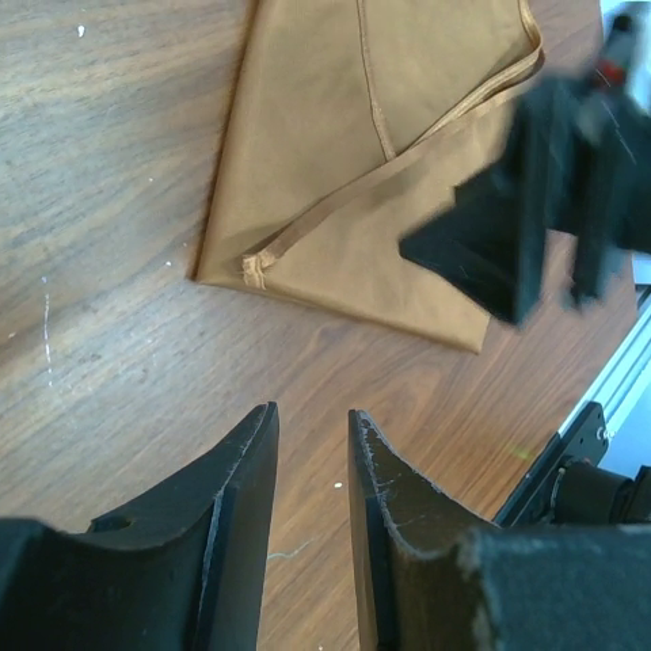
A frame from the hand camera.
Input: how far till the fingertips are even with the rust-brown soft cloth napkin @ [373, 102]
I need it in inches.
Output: Approx. 8.9 inches.
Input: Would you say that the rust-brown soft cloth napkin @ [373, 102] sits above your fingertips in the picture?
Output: Yes.
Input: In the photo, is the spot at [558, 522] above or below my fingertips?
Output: Below.
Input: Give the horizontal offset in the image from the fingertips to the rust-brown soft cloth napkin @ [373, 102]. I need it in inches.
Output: Right by 1.1 inches.
